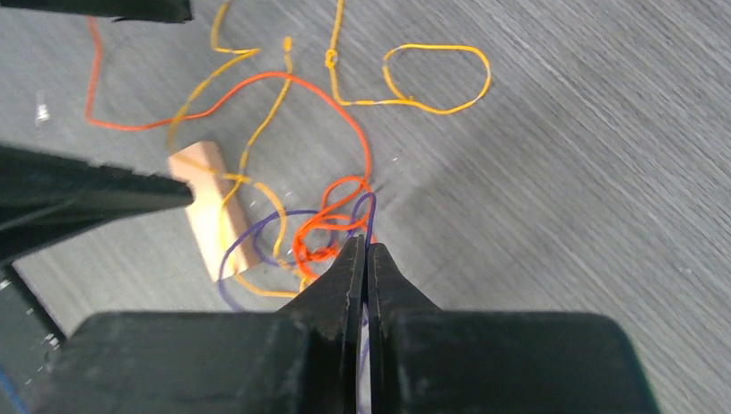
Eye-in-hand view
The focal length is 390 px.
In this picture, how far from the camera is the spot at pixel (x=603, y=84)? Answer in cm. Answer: 16.9 cm
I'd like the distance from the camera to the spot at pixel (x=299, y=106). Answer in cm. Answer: 20.9 cm
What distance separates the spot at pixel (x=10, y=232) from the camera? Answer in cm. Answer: 12.9 cm
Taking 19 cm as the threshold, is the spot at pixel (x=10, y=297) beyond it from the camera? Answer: yes
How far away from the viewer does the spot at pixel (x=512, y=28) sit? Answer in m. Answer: 0.177 m
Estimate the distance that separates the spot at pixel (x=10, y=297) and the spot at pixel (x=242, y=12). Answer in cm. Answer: 26.3 cm
